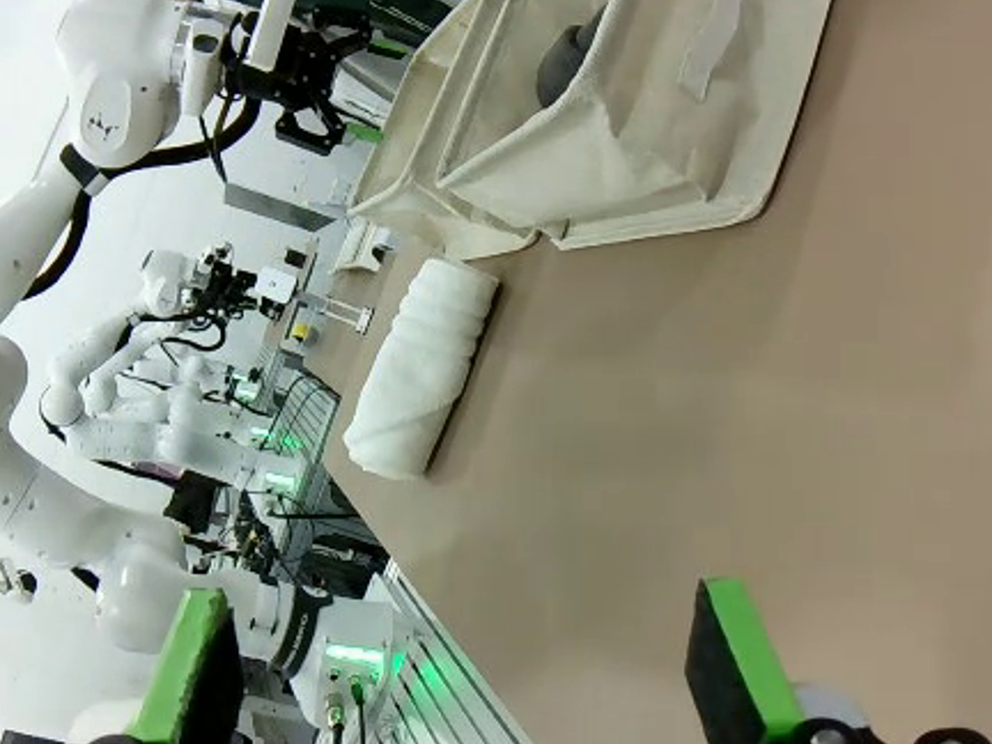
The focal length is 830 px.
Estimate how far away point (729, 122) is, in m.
0.433
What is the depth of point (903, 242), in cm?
32.9
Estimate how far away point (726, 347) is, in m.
0.426
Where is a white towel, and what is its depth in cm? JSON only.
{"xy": [423, 361], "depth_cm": 74.8}
